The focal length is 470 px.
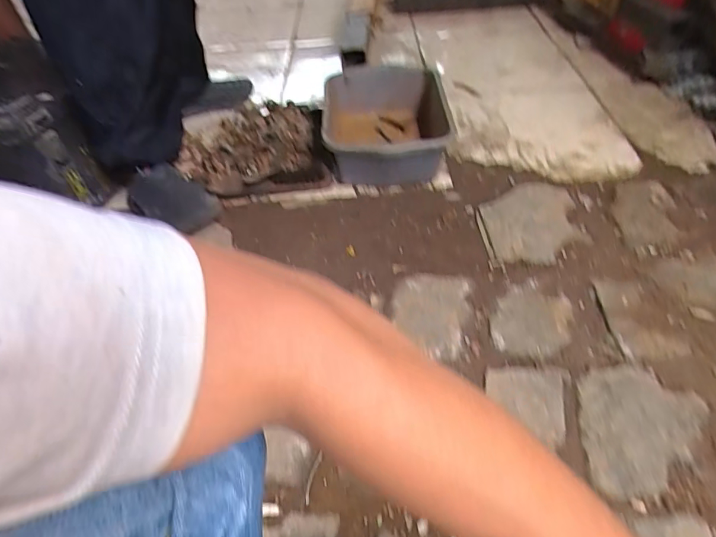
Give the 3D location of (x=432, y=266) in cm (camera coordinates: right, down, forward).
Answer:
(12.9, -0.4, 81.0)

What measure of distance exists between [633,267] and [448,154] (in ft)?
1.528

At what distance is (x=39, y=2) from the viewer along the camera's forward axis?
2.105 feet

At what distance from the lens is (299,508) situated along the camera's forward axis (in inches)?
21.99

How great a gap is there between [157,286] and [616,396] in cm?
63.1

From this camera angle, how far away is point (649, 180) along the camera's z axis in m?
0.893

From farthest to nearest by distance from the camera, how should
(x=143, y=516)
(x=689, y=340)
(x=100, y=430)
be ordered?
(x=689, y=340), (x=143, y=516), (x=100, y=430)

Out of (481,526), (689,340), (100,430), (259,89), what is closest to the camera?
(100,430)

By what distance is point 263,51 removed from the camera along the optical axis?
147.4cm

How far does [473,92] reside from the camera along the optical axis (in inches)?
47.14

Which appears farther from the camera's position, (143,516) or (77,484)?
(143,516)

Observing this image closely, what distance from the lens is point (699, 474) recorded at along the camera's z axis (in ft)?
1.759

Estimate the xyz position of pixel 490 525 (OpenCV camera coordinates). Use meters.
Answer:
(0.053, 0.102, 0.186)

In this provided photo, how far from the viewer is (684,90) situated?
42.95 inches

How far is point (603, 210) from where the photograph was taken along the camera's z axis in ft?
2.776

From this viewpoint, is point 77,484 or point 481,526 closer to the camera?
point 77,484

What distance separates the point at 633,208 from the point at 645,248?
9.9cm

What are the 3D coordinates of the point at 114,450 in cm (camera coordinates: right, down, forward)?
(-6.4, 4.8, 12.2)

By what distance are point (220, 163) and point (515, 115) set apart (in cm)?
68.7

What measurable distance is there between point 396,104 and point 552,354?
68.8 centimetres

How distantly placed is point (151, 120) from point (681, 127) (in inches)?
42.39

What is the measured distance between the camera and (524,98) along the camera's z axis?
3.803ft

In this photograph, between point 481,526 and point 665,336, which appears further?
point 665,336
